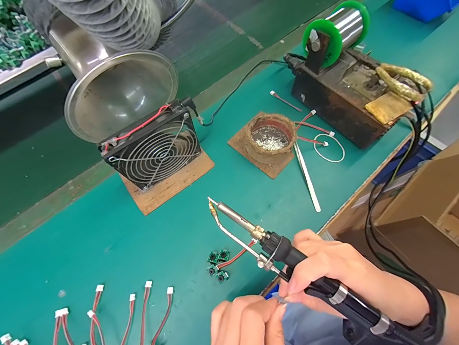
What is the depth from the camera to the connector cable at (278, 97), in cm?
42.1
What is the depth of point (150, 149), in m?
0.297
